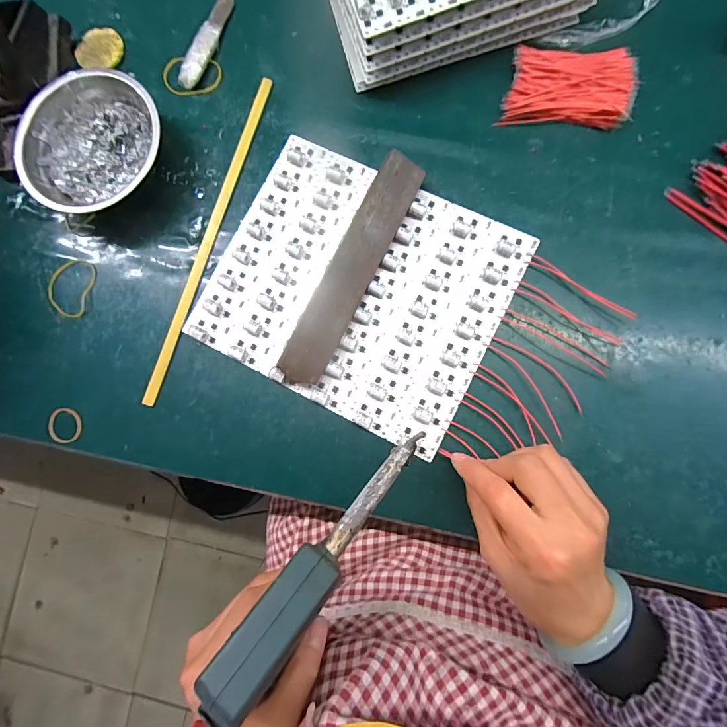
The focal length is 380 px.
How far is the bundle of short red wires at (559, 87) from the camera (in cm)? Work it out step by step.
Endpoints: (510, 86), (637, 91)
Physical size: about 10.8 cm
Size in the image = sqrt((637 - 510)^2 + (91 - 86)^2) = 127 px
Depth = focal length * physical size / size in the image = 380 * 10.8 / 127 = 32.3 cm
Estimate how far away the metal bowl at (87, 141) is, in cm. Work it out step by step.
Endpoints: (13, 142), (160, 141)
Physical size: about 13.2 cm
Size in the image = sqrt((160 - 13)^2 + (142 - 141)^2) = 147 px
Depth = focal length * physical size / size in the image = 380 * 13.2 / 147 = 34.1 cm
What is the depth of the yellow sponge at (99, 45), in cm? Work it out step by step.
Endpoints: (74, 50), (124, 50)
Physical size: about 4.9 cm
Size in the image = 124 - 74 = 50 px
Depth = focal length * physical size / size in the image = 380 * 4.9 / 50 = 37.2 cm
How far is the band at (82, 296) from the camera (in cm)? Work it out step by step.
Endpoints: (73, 259), (73, 319)
Physical size: about 5.5 cm
Size in the image = 319 - 259 = 60 px
Depth = focal length * physical size / size in the image = 380 * 5.5 / 60 = 34.8 cm
